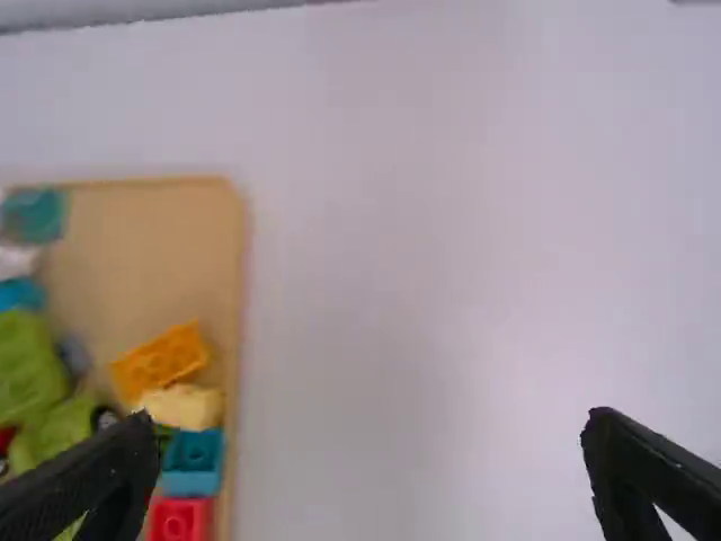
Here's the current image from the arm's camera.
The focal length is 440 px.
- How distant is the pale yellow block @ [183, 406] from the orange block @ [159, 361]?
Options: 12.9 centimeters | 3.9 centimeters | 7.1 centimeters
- 3.9 centimeters
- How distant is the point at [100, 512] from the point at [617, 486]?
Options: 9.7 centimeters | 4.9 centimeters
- 9.7 centimeters
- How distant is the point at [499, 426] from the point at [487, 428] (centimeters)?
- 0.8 centimeters
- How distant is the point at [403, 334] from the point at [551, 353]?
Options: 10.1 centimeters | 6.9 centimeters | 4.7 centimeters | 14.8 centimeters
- 10.1 centimeters
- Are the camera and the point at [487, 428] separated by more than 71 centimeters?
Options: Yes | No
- No
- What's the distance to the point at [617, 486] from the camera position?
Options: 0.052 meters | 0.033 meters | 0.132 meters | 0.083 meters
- 0.083 meters
